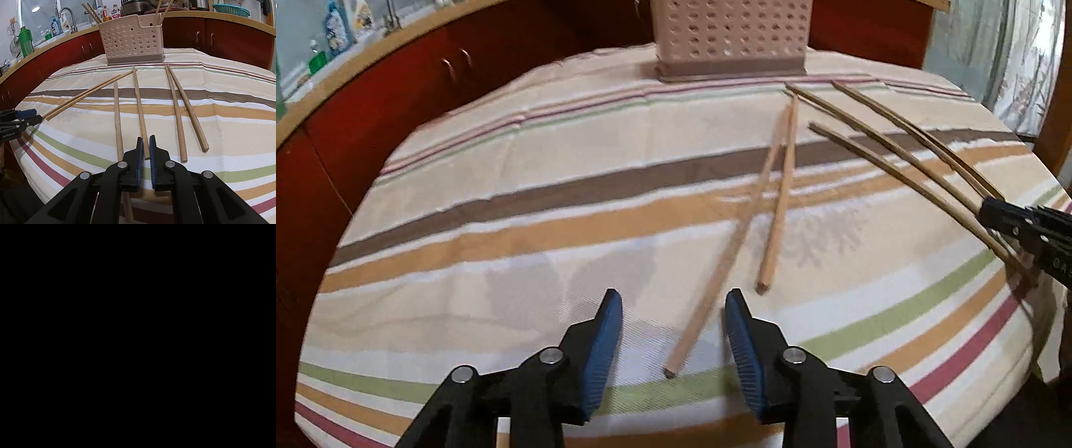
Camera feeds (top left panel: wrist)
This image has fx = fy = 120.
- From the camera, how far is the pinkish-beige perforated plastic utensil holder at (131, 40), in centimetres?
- 29.2 cm
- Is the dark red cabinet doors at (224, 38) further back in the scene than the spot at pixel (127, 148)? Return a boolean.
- true
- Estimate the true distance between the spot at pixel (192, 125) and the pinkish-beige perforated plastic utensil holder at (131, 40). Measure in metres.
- 0.276 m
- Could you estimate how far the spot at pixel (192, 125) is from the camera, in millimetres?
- 137 mm
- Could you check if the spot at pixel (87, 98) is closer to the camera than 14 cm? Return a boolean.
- false
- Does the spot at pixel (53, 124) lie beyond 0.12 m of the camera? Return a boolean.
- true
